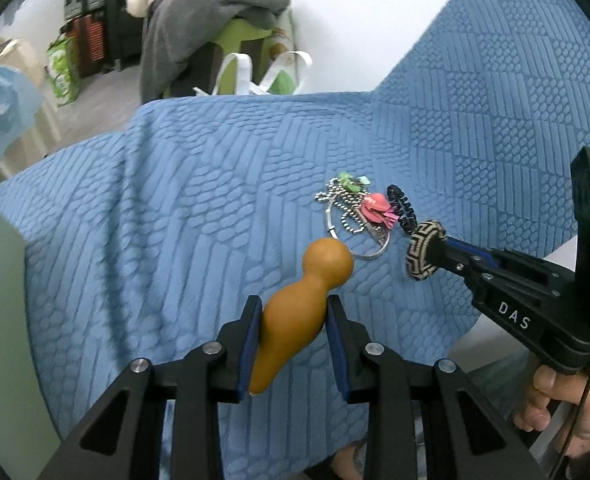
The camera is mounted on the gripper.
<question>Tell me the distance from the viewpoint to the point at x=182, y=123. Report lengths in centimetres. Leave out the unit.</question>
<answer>20.4</answer>
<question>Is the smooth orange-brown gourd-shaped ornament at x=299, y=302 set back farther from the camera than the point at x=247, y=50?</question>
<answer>no</answer>
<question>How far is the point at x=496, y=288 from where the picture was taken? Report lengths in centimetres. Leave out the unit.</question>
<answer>8.9</answer>
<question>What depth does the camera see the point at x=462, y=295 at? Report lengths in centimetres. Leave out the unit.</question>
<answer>21.3</answer>
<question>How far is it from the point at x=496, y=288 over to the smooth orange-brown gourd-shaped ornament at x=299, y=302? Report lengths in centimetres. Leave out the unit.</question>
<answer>10.0</answer>
